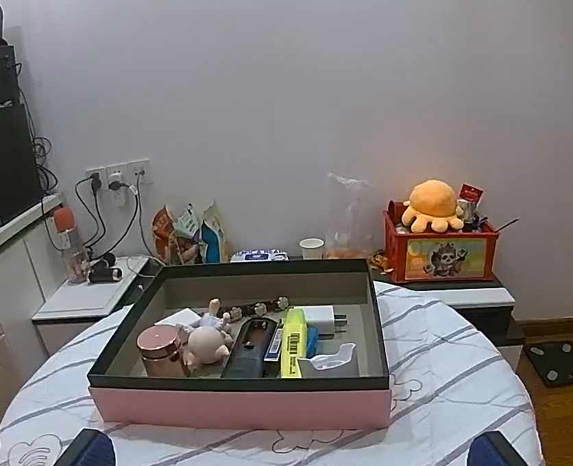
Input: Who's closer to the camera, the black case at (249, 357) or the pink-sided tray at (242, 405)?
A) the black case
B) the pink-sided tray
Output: B
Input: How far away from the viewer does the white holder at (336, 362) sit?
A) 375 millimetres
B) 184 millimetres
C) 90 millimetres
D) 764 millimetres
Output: A
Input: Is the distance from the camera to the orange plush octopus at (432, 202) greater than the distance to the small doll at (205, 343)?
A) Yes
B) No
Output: A
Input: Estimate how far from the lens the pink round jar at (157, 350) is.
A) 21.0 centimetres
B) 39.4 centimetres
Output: B
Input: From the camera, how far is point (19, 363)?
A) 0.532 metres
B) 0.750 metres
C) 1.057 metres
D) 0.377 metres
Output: C
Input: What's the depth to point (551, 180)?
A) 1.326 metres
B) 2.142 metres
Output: A
